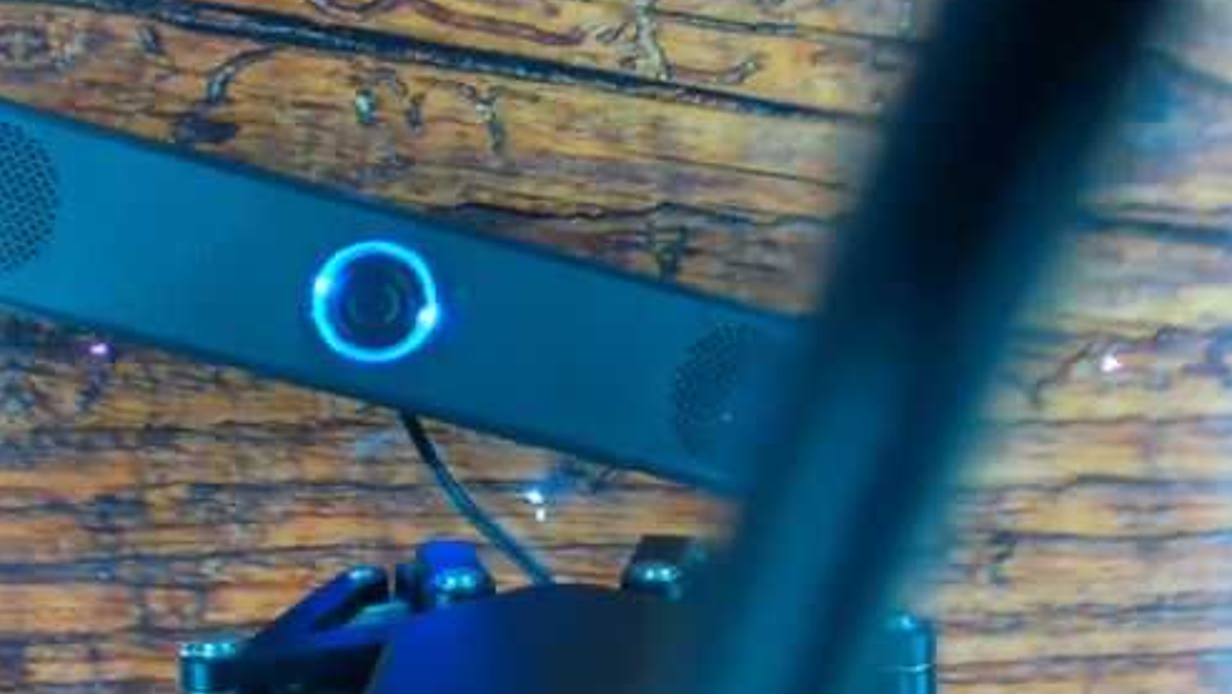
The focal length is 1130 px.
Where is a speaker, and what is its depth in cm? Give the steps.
Location: (101, 231)
Opposite edges: (275, 376), (326, 187)
Span in pixels = sqrt((326 - 275)^2 + (376 - 187)^2) = 196 px
Actual span ≈ 5.8 cm
Distance from the camera = focal length * actual span / span in pixels = 1130 * 5.8 / 196 = 33.4 cm
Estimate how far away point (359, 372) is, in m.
0.336
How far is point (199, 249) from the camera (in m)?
0.330
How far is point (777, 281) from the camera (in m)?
0.402
